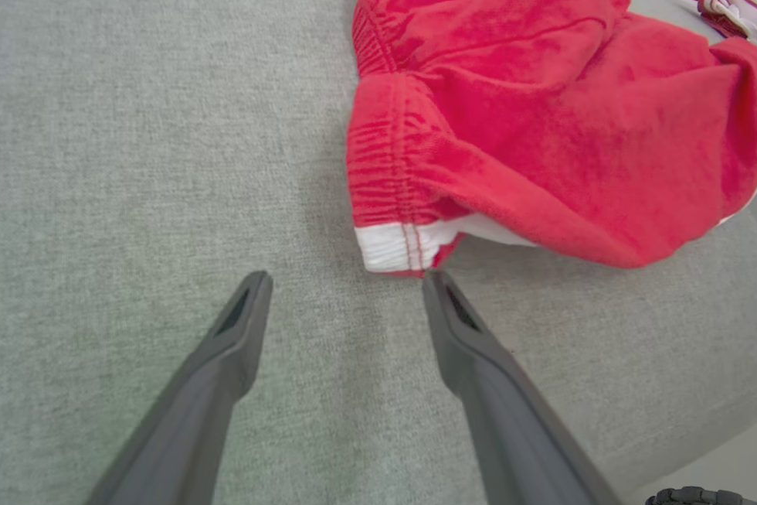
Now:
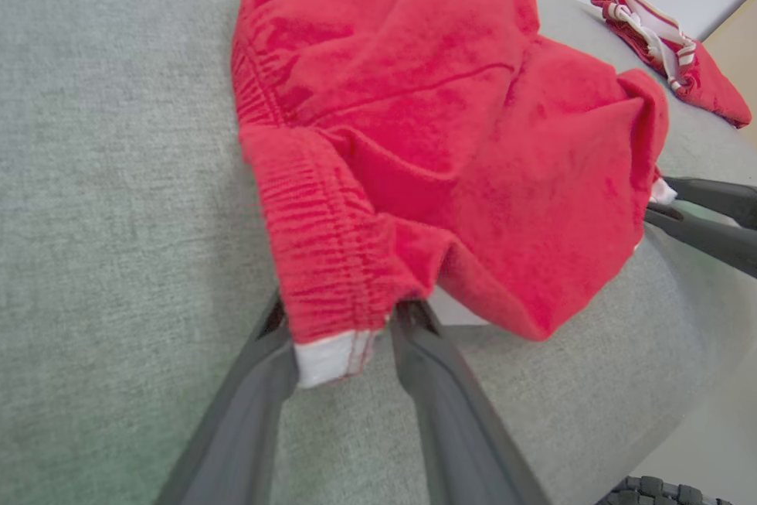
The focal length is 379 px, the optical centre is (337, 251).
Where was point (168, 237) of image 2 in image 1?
[306, 155]
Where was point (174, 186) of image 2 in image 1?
[310, 119]
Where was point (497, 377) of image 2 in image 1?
[577, 310]
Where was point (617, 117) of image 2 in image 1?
[711, 82]
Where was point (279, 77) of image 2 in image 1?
[395, 33]
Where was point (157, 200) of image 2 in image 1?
[297, 128]
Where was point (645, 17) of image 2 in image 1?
[745, 8]
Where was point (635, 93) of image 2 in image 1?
[730, 61]
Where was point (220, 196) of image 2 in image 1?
[344, 130]
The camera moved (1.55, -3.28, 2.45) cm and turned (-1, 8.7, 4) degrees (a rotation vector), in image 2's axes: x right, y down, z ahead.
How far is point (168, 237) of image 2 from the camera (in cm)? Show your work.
Match in image 1: (306, 155)
Lens distortion: small
Corrected for the turn = (306, 155) rotated by (1, -8.7, -4) degrees = (239, 150)
Shift in y = 150 - 237 = -87 px
Pixels from centre = 150 - 251 = -101 px
Depth = (focal length * move down - pixels from centre * move ahead) / shift = (379 * (-3.28) - (-101) * 2.45) / (-87) = (-1243.12 - (-247.45)) / (-87) = -995.67 / (-87) = 11.4 cm
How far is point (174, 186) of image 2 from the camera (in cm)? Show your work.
Match in image 1: (310, 119)
Lens distortion: small
Corrected for the turn = (310, 119) rotated by (1, -8.7, -4) degrees = (241, 112)
Shift in y = 112 - 186 = -74 px
Pixels from centre = 112 - 251 = -139 px
Depth = (focal length * move down - pixels from centre * move ahead) / shift = (379 * (-3.28) - (-139) * 2.45) / (-74) = (-1243.12 - (-340.55)) / (-74) = -902.57 / (-74) = 12.2 cm
